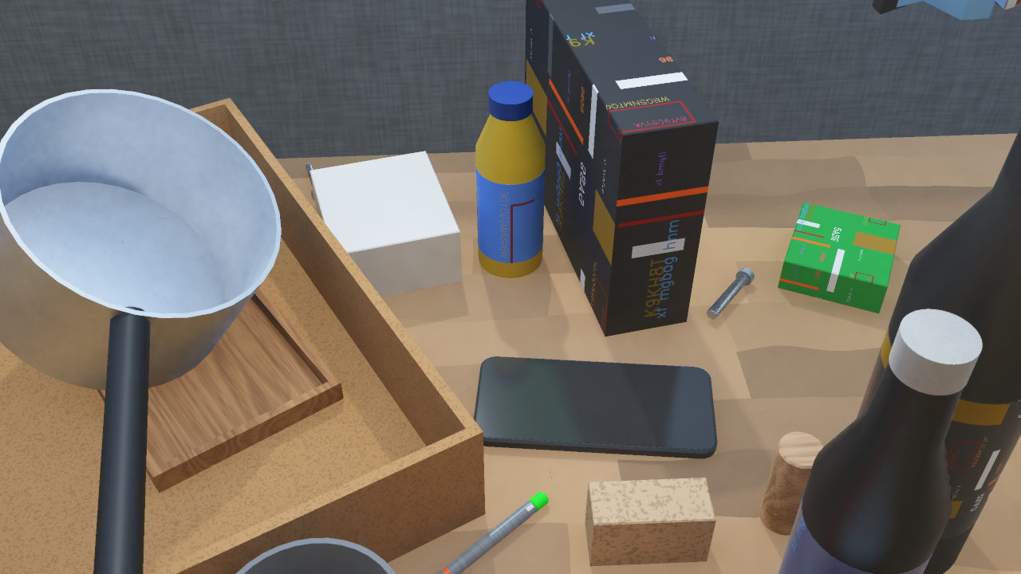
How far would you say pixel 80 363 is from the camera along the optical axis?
2.004ft

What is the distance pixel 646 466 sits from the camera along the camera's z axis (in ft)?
2.070

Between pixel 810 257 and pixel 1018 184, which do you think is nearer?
pixel 1018 184

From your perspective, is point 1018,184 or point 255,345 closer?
point 1018,184

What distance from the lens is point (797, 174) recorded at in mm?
860

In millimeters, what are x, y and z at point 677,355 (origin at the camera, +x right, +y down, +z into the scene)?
(115, 47, 702)

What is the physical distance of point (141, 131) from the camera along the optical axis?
68.4cm

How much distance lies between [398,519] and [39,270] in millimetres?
239

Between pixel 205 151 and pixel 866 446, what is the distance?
0.473 metres

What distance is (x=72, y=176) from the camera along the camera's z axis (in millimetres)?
700

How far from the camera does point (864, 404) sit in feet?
1.769

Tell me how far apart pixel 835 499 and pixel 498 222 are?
1.164 ft

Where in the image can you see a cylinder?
[788, 481]

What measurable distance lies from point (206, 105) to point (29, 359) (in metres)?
0.266

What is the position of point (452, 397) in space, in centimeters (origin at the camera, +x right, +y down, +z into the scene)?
(-3.2, 6.2, 57.3)

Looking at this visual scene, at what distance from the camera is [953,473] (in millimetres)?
506

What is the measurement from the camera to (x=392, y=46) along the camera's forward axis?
1.067 m

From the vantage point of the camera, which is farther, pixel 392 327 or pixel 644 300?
pixel 644 300
